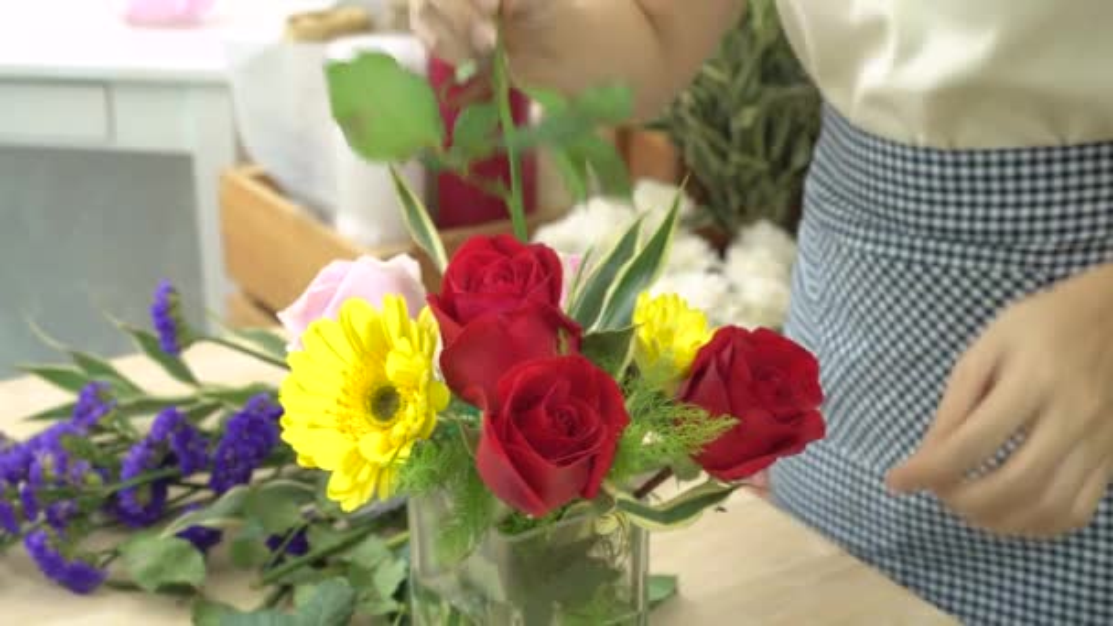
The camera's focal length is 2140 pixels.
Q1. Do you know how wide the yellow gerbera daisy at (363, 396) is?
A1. It measures about 8.9 centimeters.

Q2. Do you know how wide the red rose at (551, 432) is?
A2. It measures about 6.6 centimeters.

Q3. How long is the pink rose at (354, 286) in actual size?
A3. Estimated 7.2 centimeters.

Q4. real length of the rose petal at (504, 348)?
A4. It measures roughly 5.7 centimeters.

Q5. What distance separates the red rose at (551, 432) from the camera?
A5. Approximately 86.2 centimeters.

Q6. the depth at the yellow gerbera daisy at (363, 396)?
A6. The yellow gerbera daisy at (363, 396) sits about 90.6 centimeters away.

